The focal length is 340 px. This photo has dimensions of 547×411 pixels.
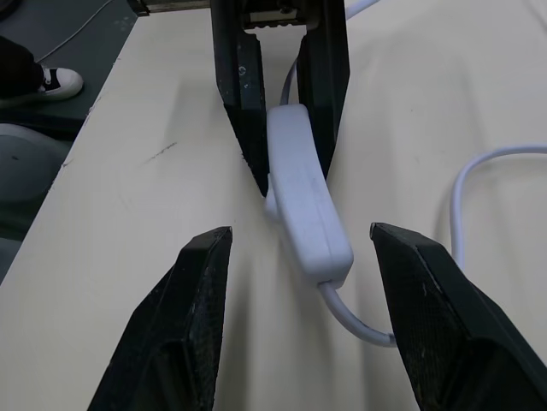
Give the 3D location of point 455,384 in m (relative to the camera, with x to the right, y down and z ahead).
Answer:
(0.035, 0.034, 0.063)

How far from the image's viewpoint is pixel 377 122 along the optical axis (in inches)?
7.31

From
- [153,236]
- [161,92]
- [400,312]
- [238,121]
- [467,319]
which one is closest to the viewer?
[467,319]

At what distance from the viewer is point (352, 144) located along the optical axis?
0.179 m

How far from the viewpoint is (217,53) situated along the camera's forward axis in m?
0.110

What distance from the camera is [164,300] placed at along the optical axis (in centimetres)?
6.8

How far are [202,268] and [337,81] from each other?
0.076m

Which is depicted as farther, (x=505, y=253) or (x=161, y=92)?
(x=161, y=92)

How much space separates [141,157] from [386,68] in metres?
0.152

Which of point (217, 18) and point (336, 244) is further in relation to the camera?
point (217, 18)

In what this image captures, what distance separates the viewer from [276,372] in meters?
0.130

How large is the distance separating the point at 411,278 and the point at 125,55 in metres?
0.205

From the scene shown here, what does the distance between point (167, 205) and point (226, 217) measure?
0.096ft

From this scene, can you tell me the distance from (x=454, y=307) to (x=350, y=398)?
0.084m

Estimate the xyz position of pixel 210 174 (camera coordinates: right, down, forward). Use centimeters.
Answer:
(-2.9, -1.5, 16.8)

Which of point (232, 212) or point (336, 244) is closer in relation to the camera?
point (336, 244)

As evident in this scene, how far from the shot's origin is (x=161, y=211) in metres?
0.159

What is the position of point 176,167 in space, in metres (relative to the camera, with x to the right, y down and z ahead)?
(-0.046, -0.019, 0.169)

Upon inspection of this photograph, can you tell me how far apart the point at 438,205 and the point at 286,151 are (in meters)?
0.104

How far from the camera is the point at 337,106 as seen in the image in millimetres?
111

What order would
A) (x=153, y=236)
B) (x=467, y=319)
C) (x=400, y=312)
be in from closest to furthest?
(x=467, y=319)
(x=400, y=312)
(x=153, y=236)

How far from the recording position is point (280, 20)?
13.2 centimetres

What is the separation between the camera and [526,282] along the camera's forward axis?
0.150m
